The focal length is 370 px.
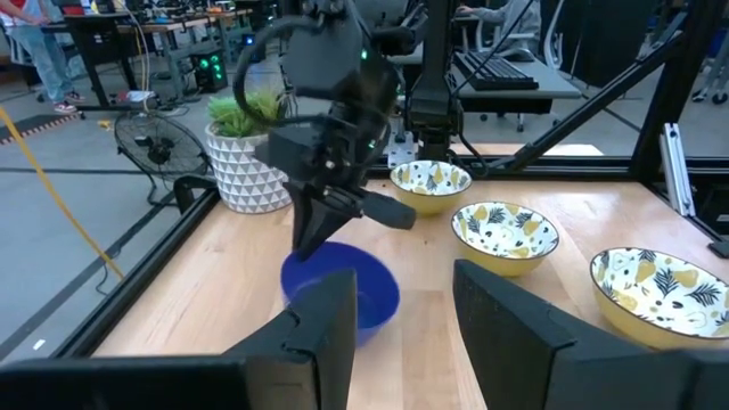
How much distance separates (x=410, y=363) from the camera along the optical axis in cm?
34.5

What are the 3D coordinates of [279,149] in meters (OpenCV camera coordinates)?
(-0.076, -0.051, 0.317)

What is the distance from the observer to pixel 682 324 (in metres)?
0.359

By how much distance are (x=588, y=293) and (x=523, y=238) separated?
0.094m

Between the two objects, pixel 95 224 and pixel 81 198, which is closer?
pixel 95 224

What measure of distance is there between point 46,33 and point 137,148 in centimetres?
241.1

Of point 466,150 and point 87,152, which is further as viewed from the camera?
point 87,152

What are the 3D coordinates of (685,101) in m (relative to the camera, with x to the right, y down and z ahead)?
(0.497, -0.167, 0.571)

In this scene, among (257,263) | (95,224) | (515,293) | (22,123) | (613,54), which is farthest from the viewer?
(22,123)

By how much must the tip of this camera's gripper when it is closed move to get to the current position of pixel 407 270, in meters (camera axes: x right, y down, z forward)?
(0.039, 0.057, 0.348)

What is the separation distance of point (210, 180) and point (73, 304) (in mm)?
1500

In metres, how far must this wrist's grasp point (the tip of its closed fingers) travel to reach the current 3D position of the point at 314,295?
0.035

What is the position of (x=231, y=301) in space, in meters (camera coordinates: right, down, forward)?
(-0.153, 0.104, 0.415)

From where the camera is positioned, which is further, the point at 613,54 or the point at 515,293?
the point at 613,54

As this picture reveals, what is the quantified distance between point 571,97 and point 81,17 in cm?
401.6

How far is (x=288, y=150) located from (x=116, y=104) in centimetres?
433.3

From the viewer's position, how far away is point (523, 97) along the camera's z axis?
93.4 cm

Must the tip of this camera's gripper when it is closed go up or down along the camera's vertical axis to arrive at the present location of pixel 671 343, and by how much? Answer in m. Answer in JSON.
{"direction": "down", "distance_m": 0.095}

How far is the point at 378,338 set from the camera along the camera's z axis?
0.369 metres

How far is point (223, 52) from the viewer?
475.9 centimetres

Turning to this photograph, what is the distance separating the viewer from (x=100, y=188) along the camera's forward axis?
251.3 centimetres

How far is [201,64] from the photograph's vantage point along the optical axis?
446.6 centimetres

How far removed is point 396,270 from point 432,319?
0.086 meters

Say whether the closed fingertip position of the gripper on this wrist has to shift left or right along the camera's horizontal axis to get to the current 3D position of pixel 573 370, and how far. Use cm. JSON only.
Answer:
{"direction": "right", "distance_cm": 2.0}

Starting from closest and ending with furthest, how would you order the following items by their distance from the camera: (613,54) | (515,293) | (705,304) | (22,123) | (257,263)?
(515,293) < (705,304) < (257,263) < (613,54) < (22,123)

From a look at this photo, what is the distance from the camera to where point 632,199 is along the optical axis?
59.1cm

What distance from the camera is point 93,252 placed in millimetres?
1908
